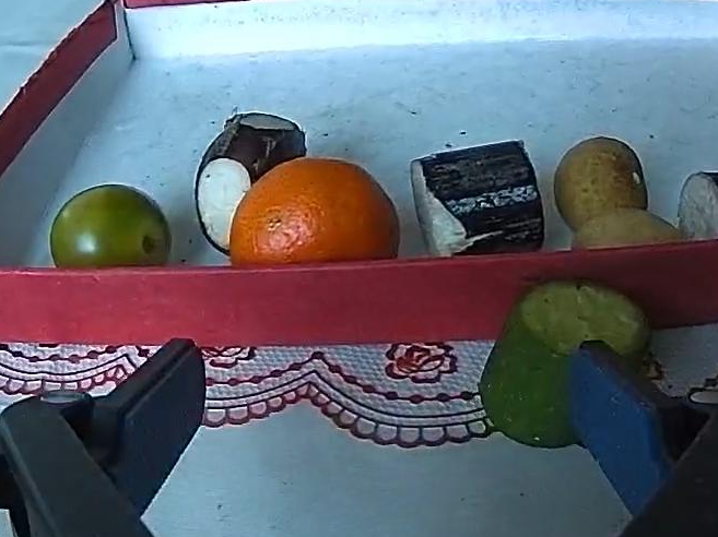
Query: Viewed from the camera, which direction does the green fruit near (109,226) move if it trades places with the orange near (316,206): left or right?
a) left
b) right
Result: b
Query: Would the green fruit near (109,226) be in the half of this photo touching the neighbouring image if the neighbour went on the right?
a) yes
b) no
Result: b
